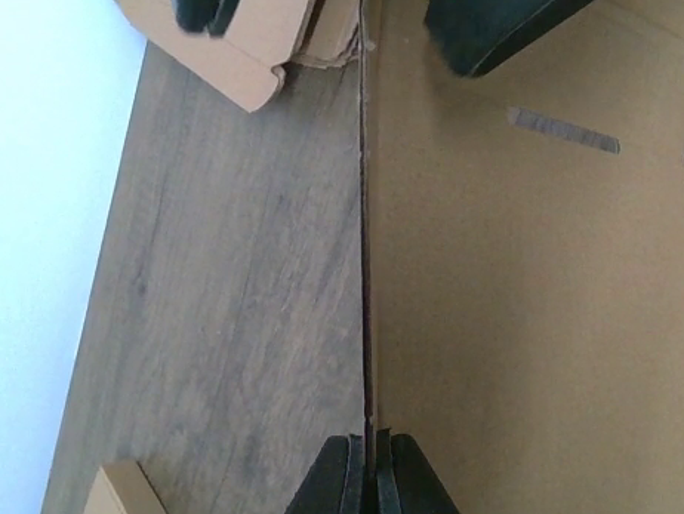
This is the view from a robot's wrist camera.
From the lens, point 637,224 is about 18.7 cm away.
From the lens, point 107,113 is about 56.9 cm away.
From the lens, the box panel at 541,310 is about 15.5 cm away.
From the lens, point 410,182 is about 12.2 cm away.
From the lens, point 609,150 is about 17.6 cm away.
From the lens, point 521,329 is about 14.9 cm away.
